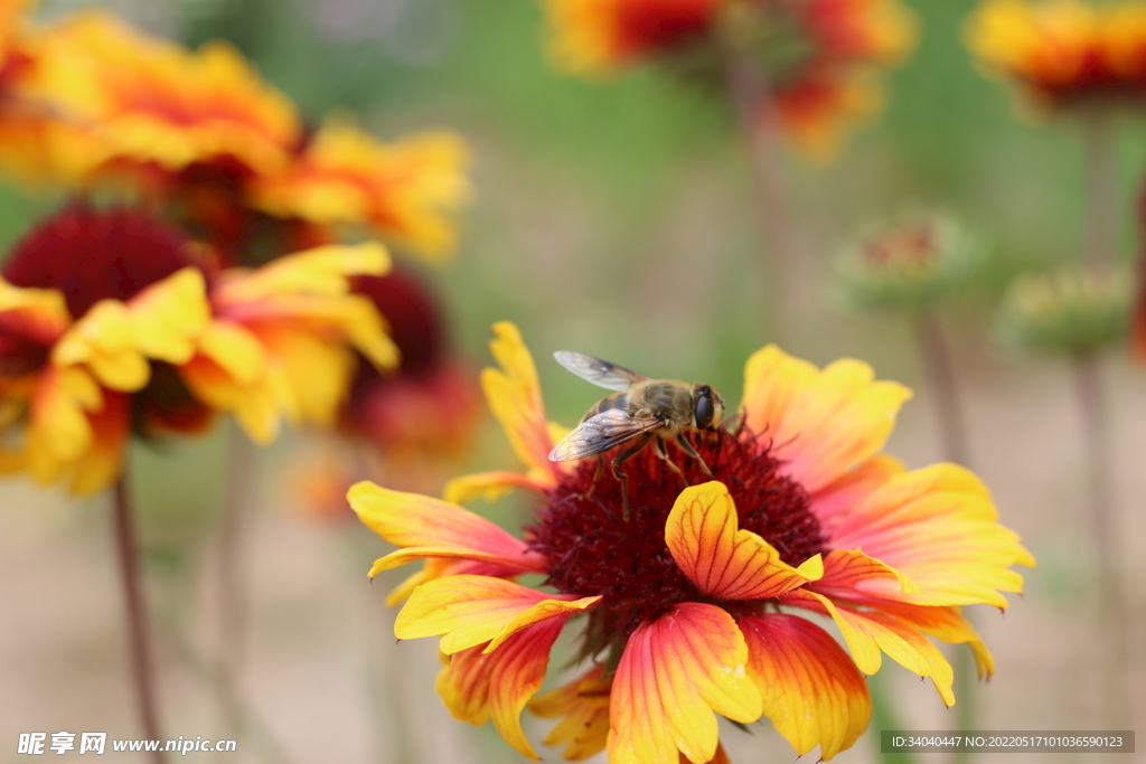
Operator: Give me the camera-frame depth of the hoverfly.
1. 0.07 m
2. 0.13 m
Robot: 2
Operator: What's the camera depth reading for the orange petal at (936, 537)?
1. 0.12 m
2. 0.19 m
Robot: 1
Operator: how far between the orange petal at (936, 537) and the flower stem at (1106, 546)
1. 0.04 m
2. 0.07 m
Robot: 2
